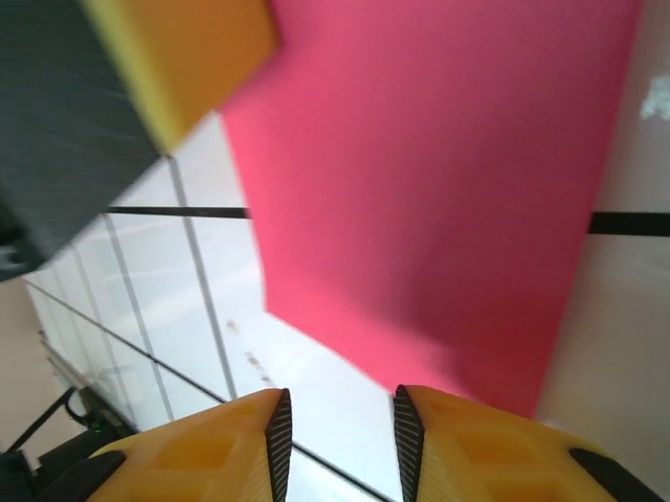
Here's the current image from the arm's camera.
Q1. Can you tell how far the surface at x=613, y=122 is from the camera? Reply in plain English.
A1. Looking through the camera, the surface at x=613, y=122 is about 65mm away.

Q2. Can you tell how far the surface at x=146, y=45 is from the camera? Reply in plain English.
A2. Looking through the camera, the surface at x=146, y=45 is about 71mm away.

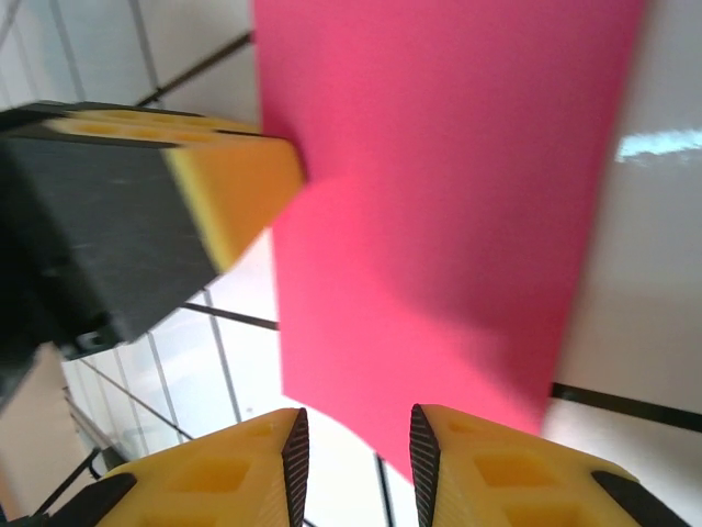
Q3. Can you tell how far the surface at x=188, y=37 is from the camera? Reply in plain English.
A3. Looking through the camera, the surface at x=188, y=37 is about 159mm away.

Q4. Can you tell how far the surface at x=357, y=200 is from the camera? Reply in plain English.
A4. Looking through the camera, the surface at x=357, y=200 is about 122mm away.

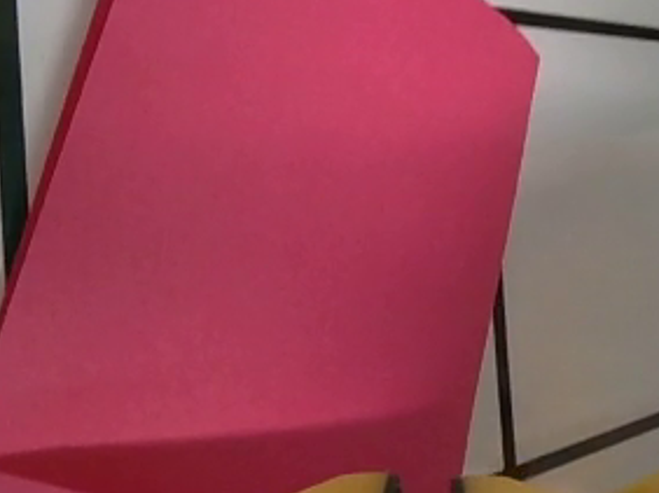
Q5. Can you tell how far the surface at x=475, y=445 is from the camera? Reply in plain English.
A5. Looking through the camera, the surface at x=475, y=445 is about 194mm away.

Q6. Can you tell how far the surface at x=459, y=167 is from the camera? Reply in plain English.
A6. Looking through the camera, the surface at x=459, y=167 is about 190mm away.

